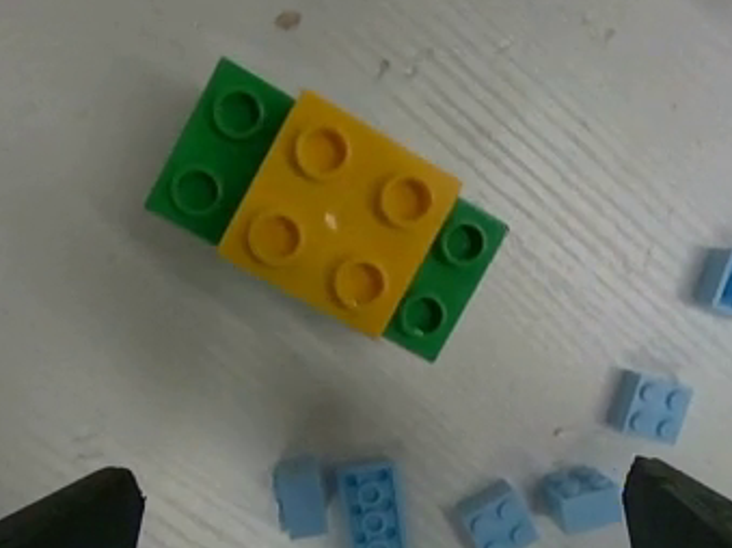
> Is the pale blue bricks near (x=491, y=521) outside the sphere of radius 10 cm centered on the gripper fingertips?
No
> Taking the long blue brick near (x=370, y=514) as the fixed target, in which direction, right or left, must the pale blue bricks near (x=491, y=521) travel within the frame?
Left
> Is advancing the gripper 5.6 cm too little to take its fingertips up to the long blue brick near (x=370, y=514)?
No
